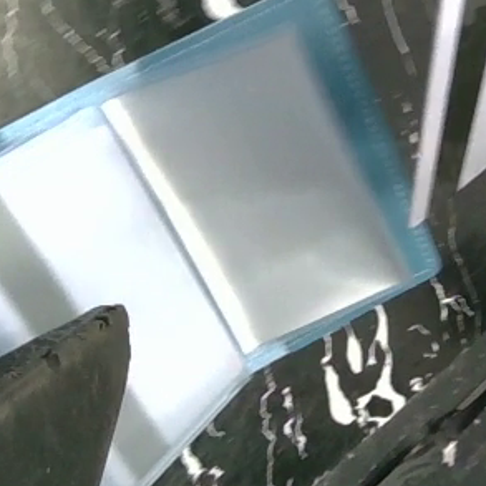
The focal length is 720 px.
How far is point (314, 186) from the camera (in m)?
0.206
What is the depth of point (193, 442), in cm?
22.9
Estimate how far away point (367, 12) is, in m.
0.290
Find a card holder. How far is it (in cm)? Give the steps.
Pixel: (188, 198)
Edges: (38, 111), (206, 422)
Apparent size = sqrt((206 - 38)**2 + (422 - 111)**2) = 353 px
Physical size ~ 9.9 cm
Distance from the camera = focal length * physical size / apparent size = 720 * 9.9 / 353 = 20.2 cm
